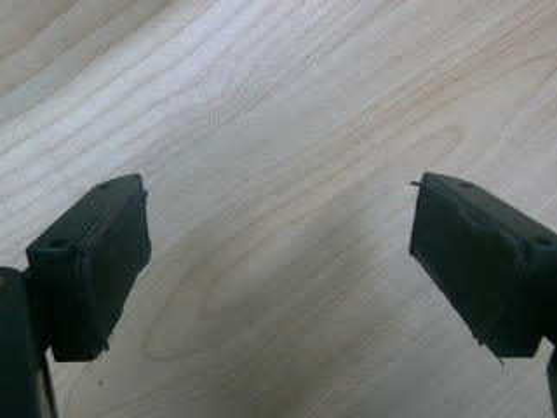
The camera is separated from point column 549, row 260 by 2.7 inches.
Comparing point column 33, row 387 and point column 378, row 173, the more distant object is point column 378, row 173.
Point column 517, row 397 is at a depth of 4.7 inches.
The distance from the camera to point column 411, row 303 is 4.8 inches.
In camera coordinates, point column 453, row 79 has a depth of 5.2 inches.
In this image, the depth of point column 408, row 82 is roughly 5.2 inches.
